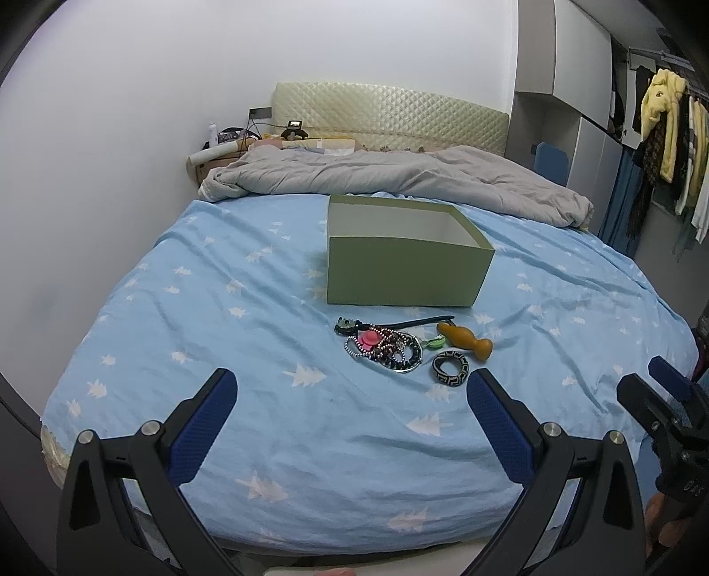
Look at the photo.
1. The spot at pixel (468,237) or the spot at pixel (203,147), which one's closer?
The spot at pixel (468,237)
2. Distance from the spot at pixel (468,237) to the spot at pixel (408,357)?
24.2 centimeters
3. Which of the two, the spot at pixel (323,196) or the spot at pixel (408,357), is further from the camera?
The spot at pixel (323,196)
4. From the camera, how far is the spot at pixel (227,317)?
35.3 centimeters
5. please estimate depth for the spot at pixel (401,439)
22.6 centimeters
6. Say how far the spot at pixel (250,188) is from the spot at pixel (323,196).
23.3 centimeters
7. From this vantage point, how far off is the spot at pixel (250,188)?
76.1 centimeters
8. Give the 3D distance separating the spot at pixel (401,439) and the spot at pixel (227,317).
27.4 centimeters
